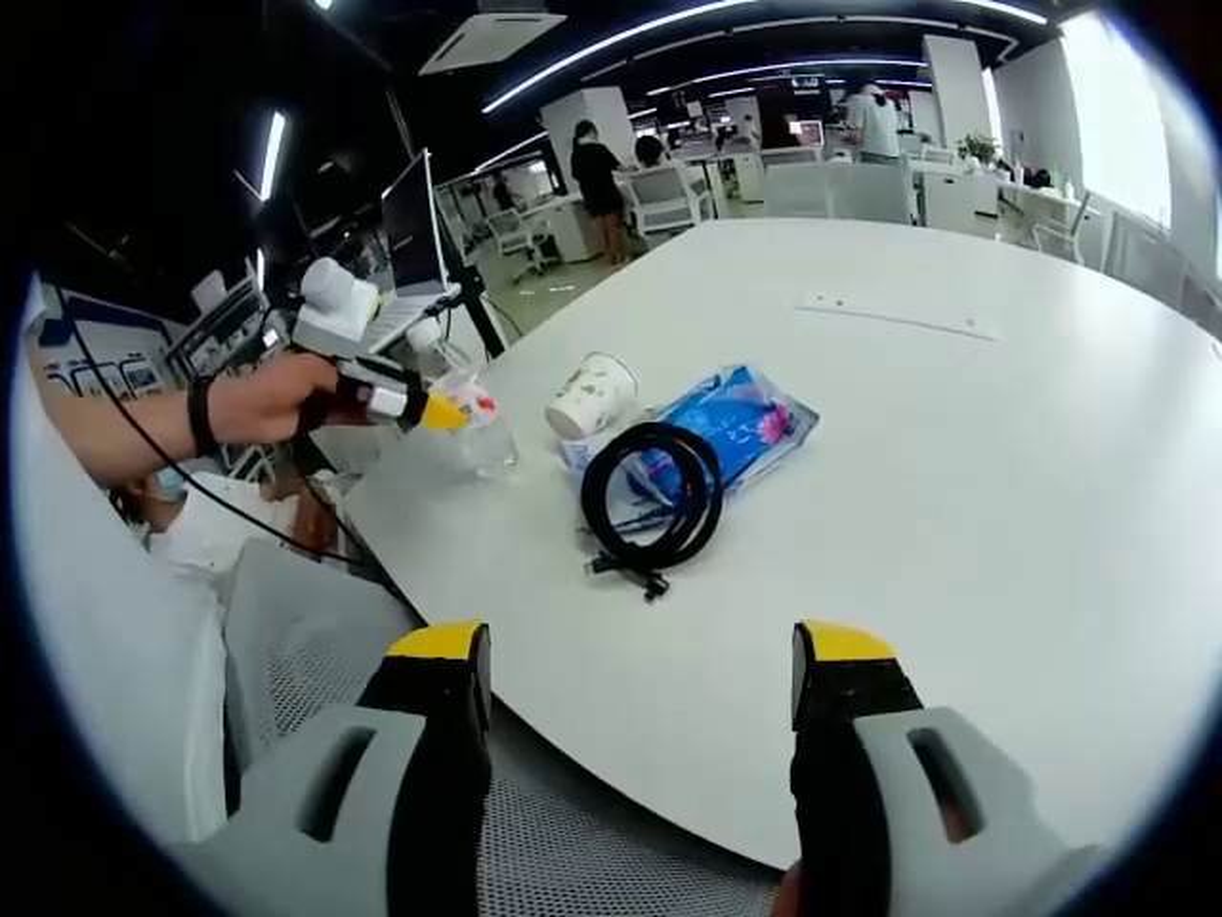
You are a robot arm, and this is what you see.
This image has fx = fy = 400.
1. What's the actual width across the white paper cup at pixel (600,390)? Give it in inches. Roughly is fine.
2 inches
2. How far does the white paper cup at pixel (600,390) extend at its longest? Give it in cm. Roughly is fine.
10 centimeters
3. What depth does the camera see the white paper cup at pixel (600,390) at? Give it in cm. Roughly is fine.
39 centimeters
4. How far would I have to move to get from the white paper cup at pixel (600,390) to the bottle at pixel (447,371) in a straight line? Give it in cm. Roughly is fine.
15 centimeters
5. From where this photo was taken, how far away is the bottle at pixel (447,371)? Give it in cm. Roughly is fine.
36 centimeters
